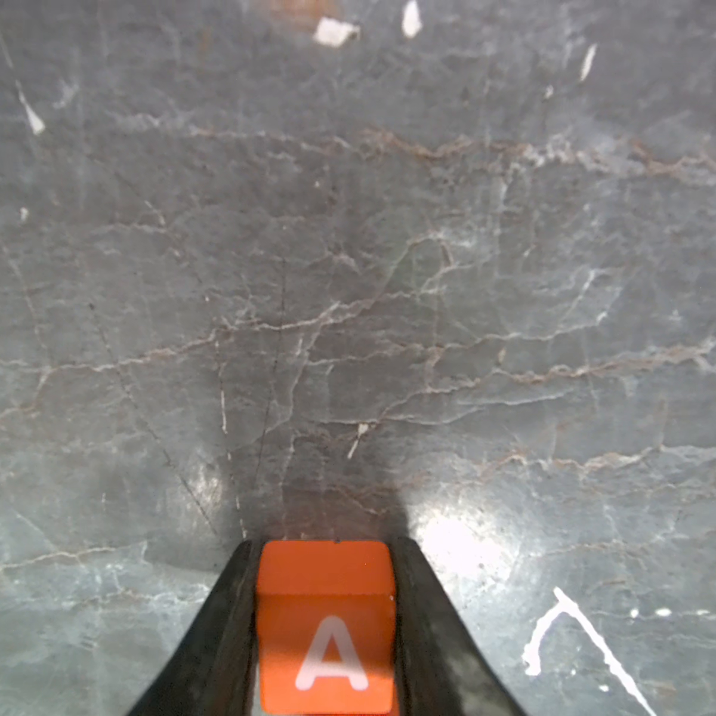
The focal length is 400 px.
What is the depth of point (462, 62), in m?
0.074
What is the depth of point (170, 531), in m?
0.095
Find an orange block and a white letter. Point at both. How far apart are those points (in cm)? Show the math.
Orange block: pixel (326, 585), depth ≈ 8.1 cm
White letter: pixel (334, 630), depth ≈ 8.0 cm
Gap in the image plane ≈ 0.8 cm
Depth gap = 8.1 − 8.0 = 0.1 cm
Distance = √(gap in the image plane² + depth gap²) = √(0.8² + 0.1²) = 0.8 cm
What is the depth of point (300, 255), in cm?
8.1
